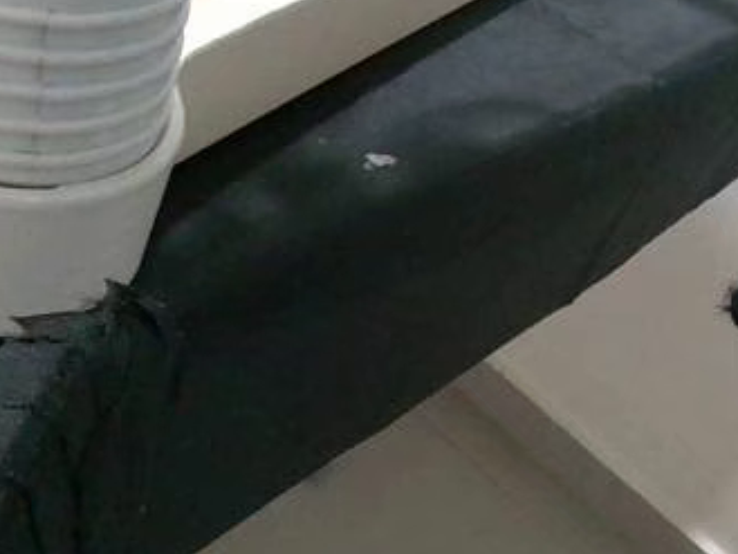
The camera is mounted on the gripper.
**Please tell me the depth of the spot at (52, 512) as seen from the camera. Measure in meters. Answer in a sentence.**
The camera's distance to the spot at (52, 512) comes out to 0.072 metres.

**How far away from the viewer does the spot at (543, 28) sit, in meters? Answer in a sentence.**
The range from the camera to the spot at (543, 28) is 0.332 metres.

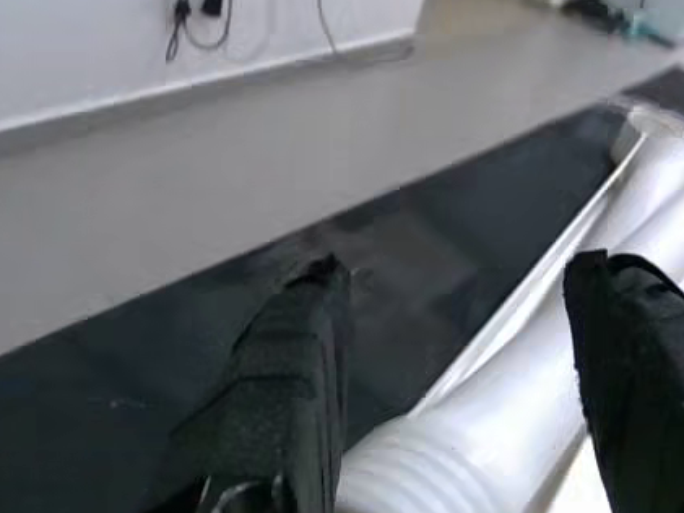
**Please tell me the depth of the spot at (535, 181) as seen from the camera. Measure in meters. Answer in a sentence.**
The camera's distance to the spot at (535, 181) comes out to 0.430 metres.

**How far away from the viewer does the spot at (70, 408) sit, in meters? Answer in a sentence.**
The range from the camera to the spot at (70, 408) is 0.227 metres.

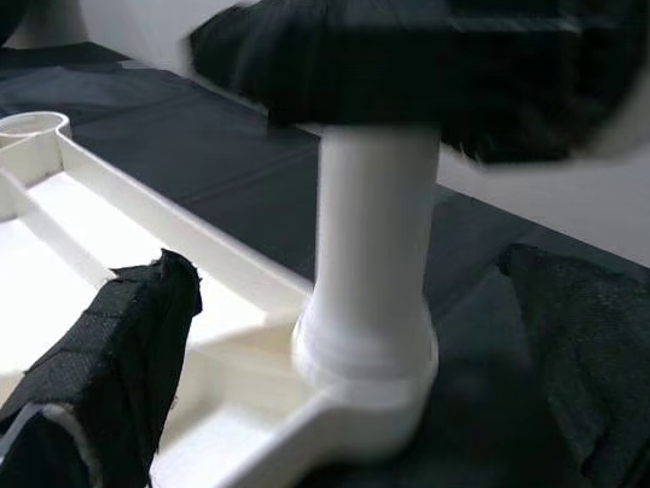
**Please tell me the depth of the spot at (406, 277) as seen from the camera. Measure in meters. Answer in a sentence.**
The camera's distance to the spot at (406, 277) comes out to 0.182 metres.

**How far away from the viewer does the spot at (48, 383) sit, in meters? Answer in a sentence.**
The range from the camera to the spot at (48, 383) is 0.061 metres.

